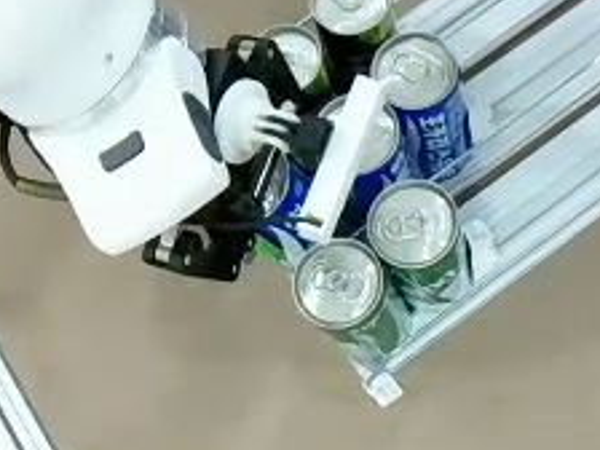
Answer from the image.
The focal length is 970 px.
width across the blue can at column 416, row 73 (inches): 1.6
